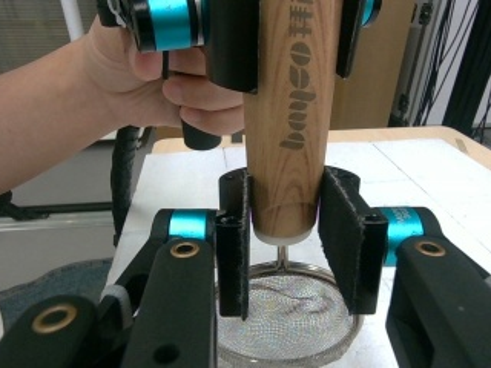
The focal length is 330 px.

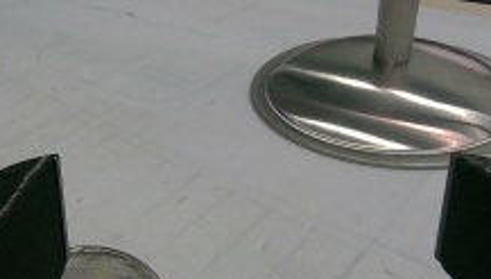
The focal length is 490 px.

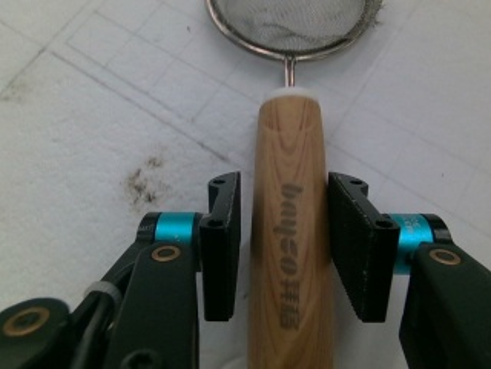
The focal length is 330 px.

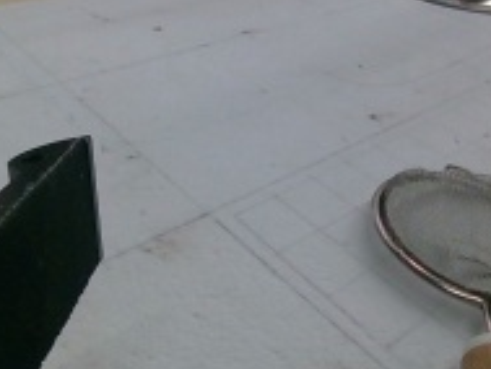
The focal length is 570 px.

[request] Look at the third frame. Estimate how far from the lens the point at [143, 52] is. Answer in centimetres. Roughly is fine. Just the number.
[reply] 14
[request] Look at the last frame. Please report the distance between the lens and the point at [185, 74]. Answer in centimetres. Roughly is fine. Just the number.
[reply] 30
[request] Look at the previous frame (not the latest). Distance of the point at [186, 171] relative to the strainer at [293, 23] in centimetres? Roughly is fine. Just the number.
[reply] 8
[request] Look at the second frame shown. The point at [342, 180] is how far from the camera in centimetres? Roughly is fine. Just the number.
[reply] 21
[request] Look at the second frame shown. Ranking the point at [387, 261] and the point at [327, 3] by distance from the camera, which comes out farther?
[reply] point at [327, 3]
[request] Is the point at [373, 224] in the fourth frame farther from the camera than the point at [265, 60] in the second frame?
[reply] No.
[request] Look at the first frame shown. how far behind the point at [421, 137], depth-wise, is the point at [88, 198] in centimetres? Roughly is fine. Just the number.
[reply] 117
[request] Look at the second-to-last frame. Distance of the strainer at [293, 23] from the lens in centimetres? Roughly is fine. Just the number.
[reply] 14
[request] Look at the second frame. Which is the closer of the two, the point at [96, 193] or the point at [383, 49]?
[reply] point at [96, 193]
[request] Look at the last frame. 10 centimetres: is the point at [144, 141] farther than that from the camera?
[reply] Yes.
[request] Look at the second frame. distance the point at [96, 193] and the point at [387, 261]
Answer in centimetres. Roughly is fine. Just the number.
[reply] 12
